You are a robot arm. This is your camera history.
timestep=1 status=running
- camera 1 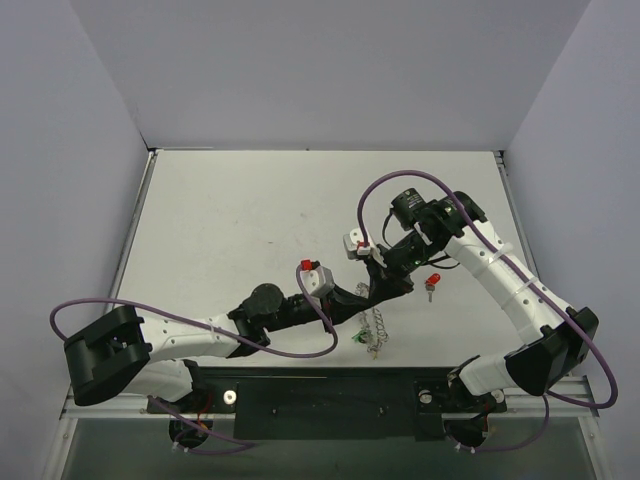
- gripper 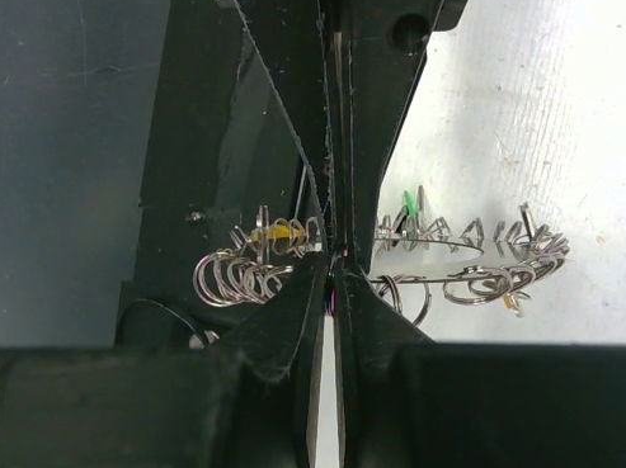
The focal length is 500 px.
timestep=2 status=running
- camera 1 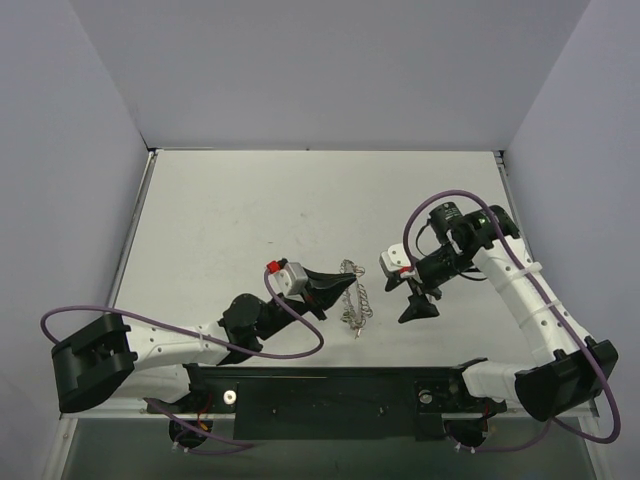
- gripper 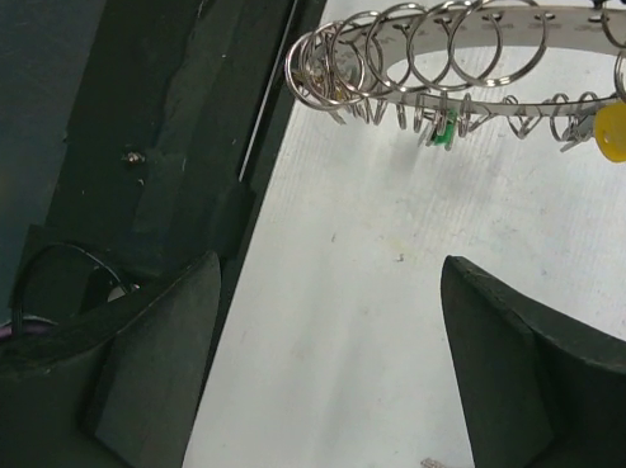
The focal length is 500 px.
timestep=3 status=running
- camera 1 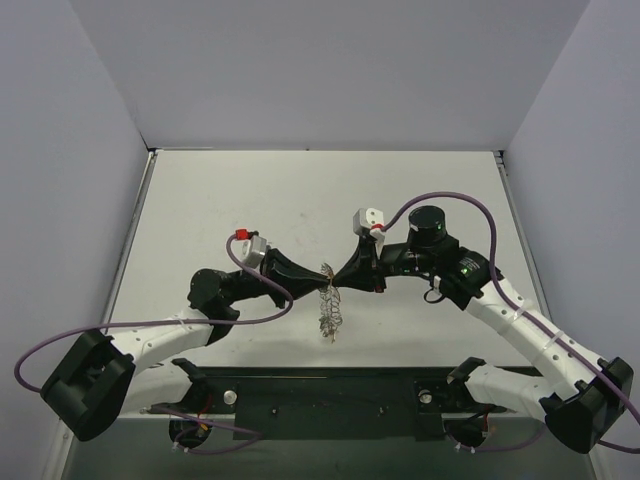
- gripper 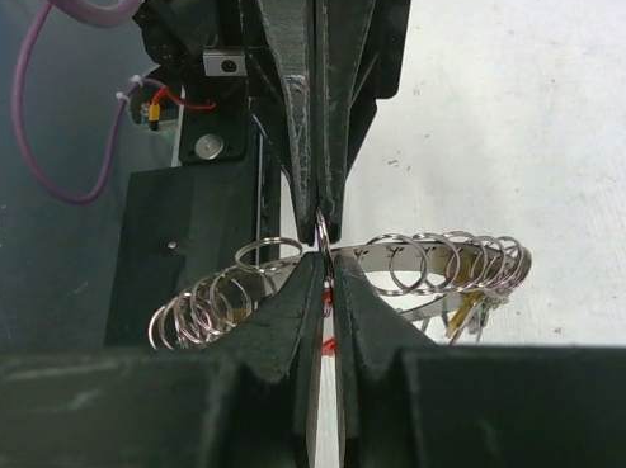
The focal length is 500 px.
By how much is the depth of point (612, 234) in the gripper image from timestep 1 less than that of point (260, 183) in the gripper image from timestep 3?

16.7 cm

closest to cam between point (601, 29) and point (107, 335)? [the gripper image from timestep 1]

point (601, 29)

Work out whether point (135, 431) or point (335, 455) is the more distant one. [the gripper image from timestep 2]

point (335, 455)

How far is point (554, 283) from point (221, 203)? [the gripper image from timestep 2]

about 24.5 cm

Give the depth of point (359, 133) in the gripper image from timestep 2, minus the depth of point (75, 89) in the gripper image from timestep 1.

-8.0 cm

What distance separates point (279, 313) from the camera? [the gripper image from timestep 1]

about 10.0 cm

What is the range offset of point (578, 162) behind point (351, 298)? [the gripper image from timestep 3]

about 31.5 cm

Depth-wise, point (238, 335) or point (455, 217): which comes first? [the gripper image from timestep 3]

point (238, 335)

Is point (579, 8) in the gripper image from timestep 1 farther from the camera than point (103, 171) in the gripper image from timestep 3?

no

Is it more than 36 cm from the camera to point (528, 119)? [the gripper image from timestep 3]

yes

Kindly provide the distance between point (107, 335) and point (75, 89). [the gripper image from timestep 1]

about 21.7 cm

